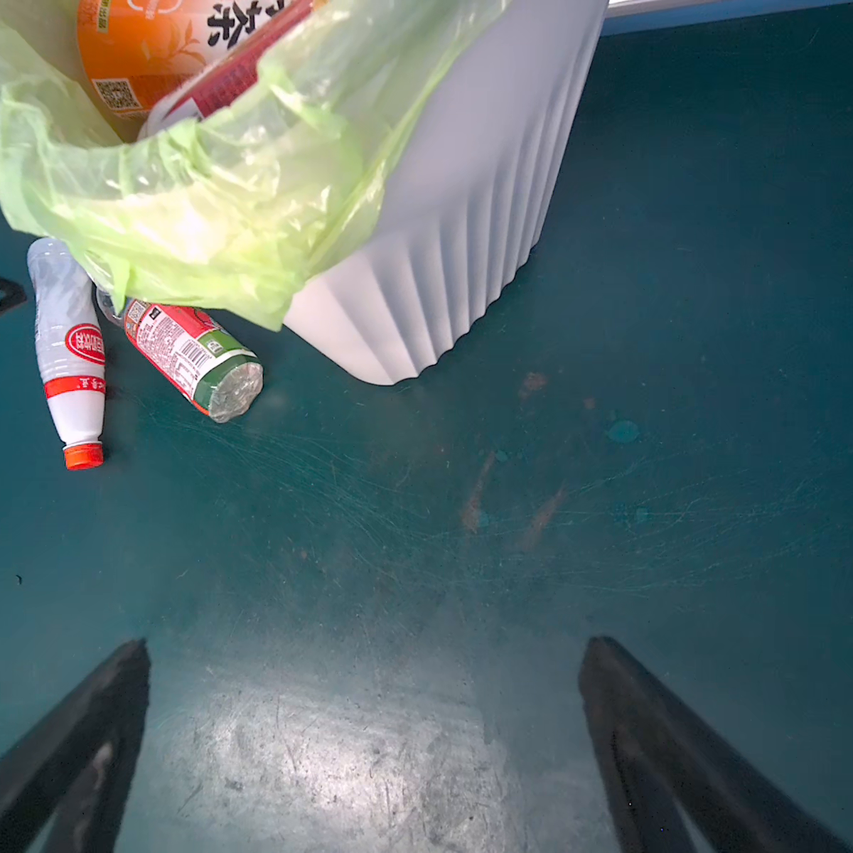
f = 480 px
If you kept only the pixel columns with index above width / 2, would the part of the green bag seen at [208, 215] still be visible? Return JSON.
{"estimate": "no"}
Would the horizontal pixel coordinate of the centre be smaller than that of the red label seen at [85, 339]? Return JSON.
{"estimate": "no"}
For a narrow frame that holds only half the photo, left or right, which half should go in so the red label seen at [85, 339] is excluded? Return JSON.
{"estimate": "right"}
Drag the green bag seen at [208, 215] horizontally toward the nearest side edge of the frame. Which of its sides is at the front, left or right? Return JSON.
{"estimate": "left"}
